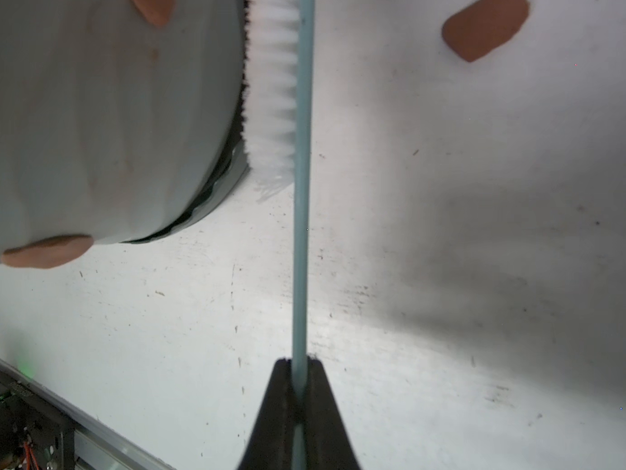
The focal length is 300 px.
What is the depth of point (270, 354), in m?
0.17
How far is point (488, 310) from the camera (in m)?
0.12
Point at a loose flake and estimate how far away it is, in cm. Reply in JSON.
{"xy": [486, 24], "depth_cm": 11.8}
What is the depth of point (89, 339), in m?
0.26
